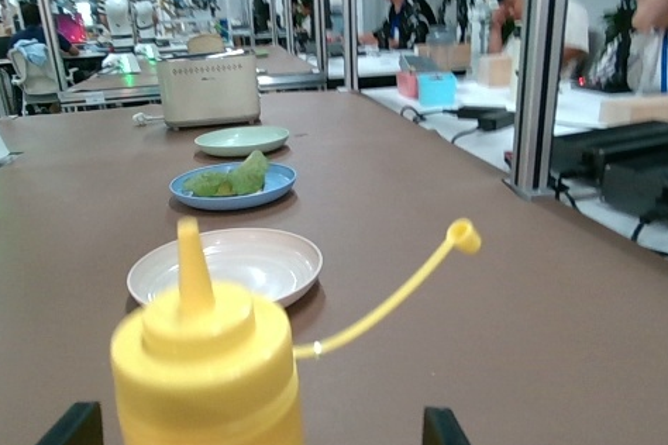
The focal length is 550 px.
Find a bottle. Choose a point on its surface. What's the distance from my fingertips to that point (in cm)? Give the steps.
Where the fingertips would meet: pixel (267, 418), depth ≈ 16.4 cm
Bottle: pixel (205, 366), depth ≈ 15.6 cm
Forward = object depth − fingertip depth = 15.6 − 16.4 = -0.8 cm
Right of the fingertips ≈ -1.7 cm
Down from the fingertips ≈ -1.8 cm
Distance = √(forward² + right² + down²) = √((-0.8)² + (-1.7)² + (-1.8)²) = 2.6 cm
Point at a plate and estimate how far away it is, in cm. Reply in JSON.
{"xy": [276, 264], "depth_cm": 59.7}
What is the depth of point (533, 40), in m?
0.717
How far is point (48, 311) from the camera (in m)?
0.537
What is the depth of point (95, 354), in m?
0.463
